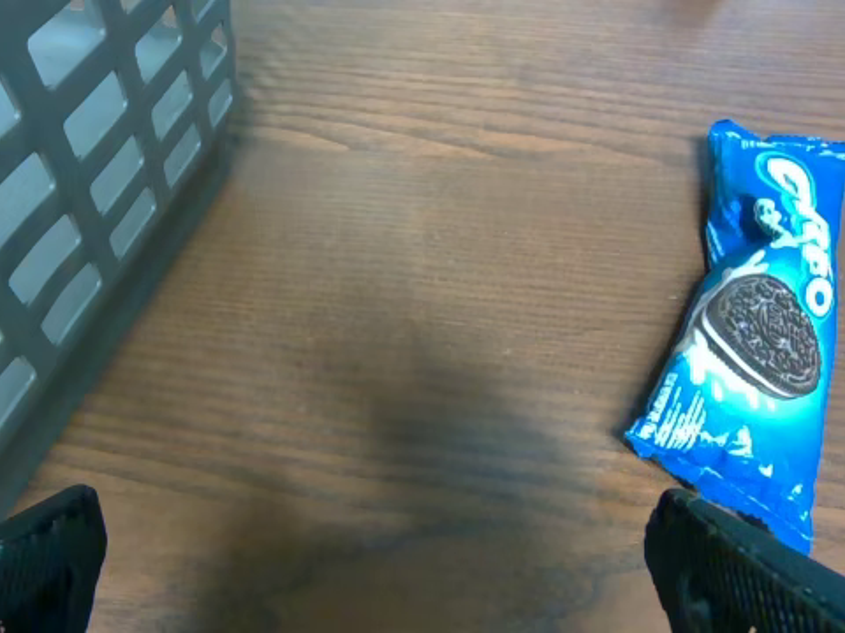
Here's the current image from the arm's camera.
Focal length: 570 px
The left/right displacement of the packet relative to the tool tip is 11.8 centimeters right.
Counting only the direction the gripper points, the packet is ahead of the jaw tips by 8.0 centimeters.
